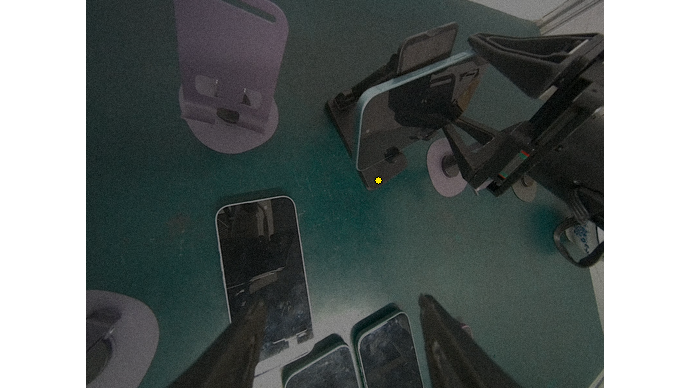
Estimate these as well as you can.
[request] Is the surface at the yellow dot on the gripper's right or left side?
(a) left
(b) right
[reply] b
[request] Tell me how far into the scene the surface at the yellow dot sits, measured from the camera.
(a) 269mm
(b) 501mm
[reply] a
